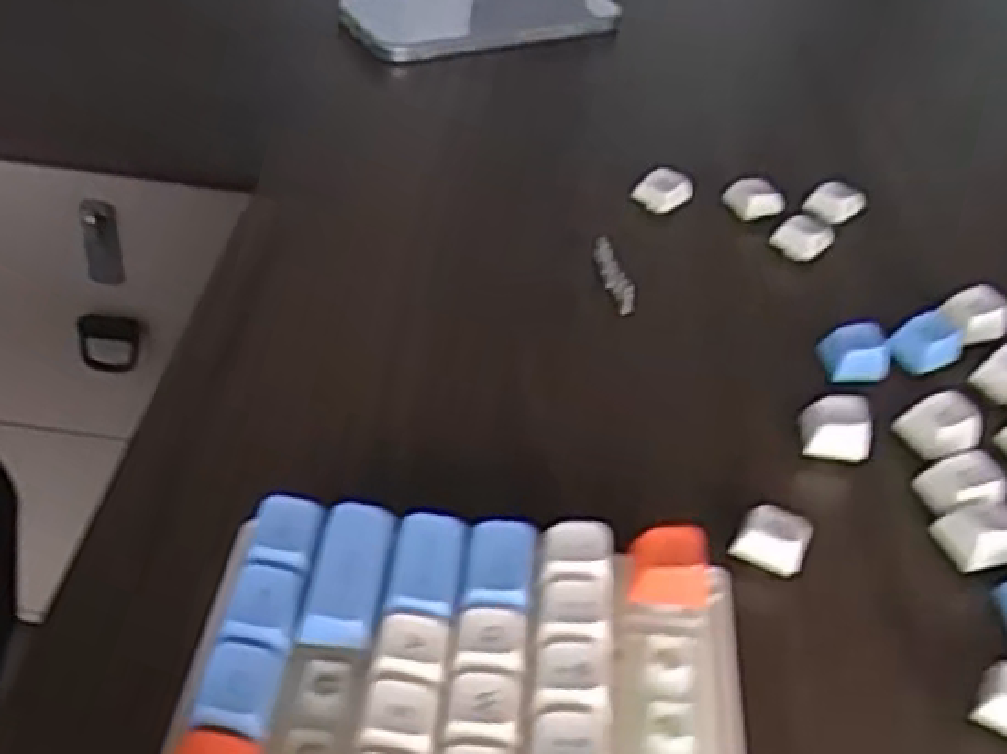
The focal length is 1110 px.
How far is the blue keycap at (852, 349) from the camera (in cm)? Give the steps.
Edge pixels: (816, 353), (889, 353)
Physical size ≈ 2.6 cm
Size in the image = 889 - 816 = 73 px
Depth = focal length * physical size / size in the image = 1110 * 2.6 / 73 = 39.5 cm
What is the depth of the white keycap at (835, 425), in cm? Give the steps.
Edge pixels: (798, 428), (873, 428)
Physical size ≈ 2.4 cm
Size in the image = 873 - 798 = 75 px
Depth = focal length * physical size / size in the image = 1110 * 2.4 / 75 = 35.5 cm
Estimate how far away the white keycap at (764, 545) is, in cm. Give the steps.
Edge pixels: (739, 526), (806, 553)
Physical size ≈ 2.1 cm
Size in the image = sqrt((806 - 739)^2 + (553 - 526)^2) = 72 px
Depth = focal length * physical size / size in the image = 1110 * 2.1 / 72 = 32.4 cm
